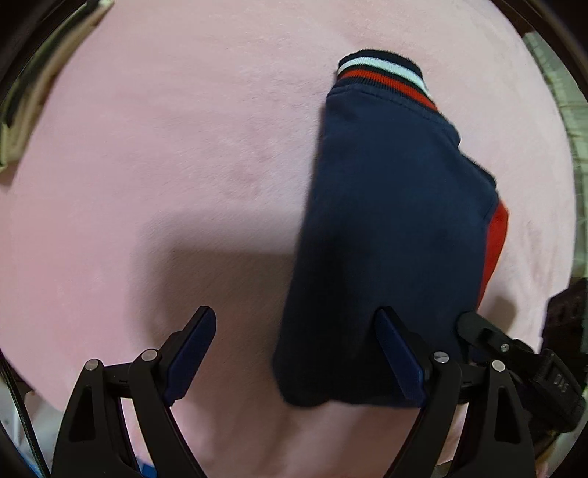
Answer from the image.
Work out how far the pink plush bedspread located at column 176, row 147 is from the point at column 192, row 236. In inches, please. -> 2.2
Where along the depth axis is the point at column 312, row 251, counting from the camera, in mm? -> 113
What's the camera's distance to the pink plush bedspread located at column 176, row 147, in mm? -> 113
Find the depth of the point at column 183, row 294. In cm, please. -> 11.9
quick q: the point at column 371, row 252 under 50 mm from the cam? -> no
